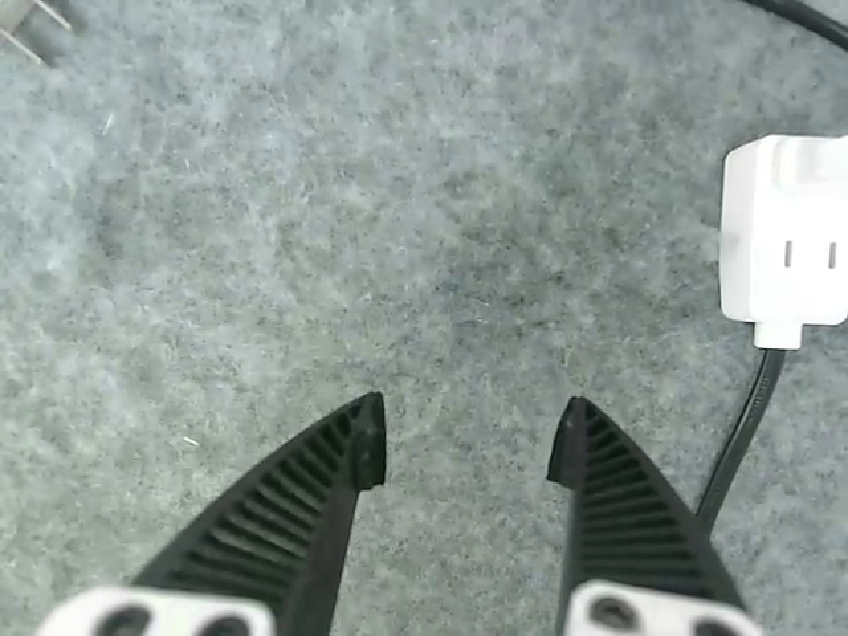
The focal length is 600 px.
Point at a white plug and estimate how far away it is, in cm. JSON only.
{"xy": [785, 206], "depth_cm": 15.7}
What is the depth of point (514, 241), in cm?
17.4
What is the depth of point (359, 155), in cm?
17.3
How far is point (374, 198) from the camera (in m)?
0.17
